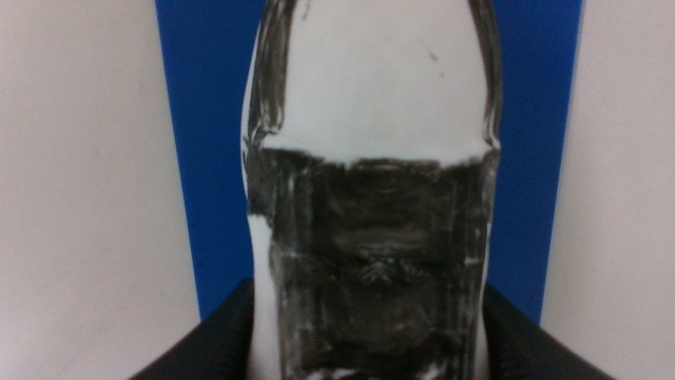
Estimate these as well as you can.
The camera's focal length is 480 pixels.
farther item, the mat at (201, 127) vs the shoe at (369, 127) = mat
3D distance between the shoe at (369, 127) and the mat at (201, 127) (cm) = 6.9
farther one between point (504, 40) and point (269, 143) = point (504, 40)
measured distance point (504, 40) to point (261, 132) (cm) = 7.8
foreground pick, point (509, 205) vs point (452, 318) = point (452, 318)
